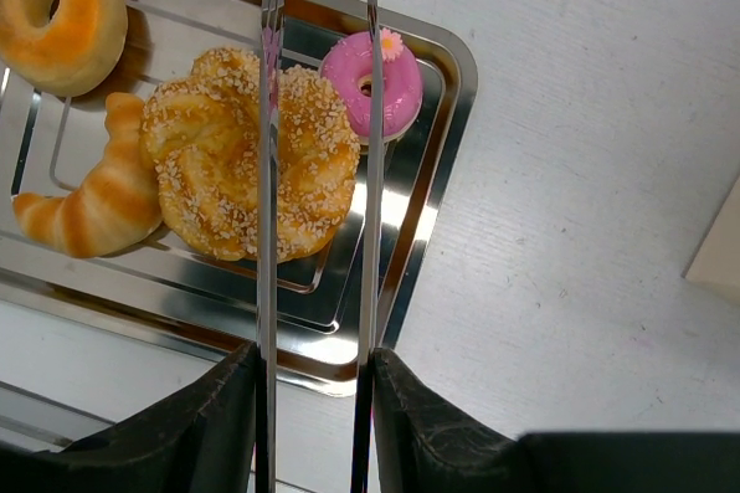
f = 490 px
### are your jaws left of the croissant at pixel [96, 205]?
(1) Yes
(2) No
2

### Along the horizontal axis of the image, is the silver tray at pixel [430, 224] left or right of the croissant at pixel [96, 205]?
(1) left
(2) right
2

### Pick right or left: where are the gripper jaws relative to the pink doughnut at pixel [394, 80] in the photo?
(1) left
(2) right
1

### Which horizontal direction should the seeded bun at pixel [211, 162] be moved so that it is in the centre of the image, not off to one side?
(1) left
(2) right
2

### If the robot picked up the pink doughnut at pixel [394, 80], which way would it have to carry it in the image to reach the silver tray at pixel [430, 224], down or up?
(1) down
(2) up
1

